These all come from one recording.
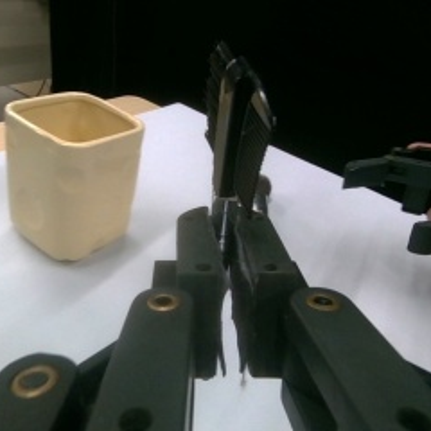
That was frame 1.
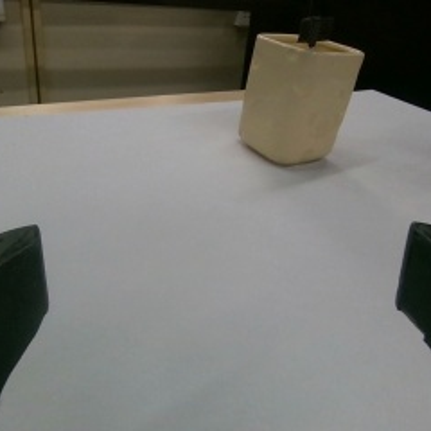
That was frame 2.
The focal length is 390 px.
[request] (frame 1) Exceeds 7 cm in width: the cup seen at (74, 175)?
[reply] Yes.
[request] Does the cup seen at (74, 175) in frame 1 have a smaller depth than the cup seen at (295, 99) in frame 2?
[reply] Yes.
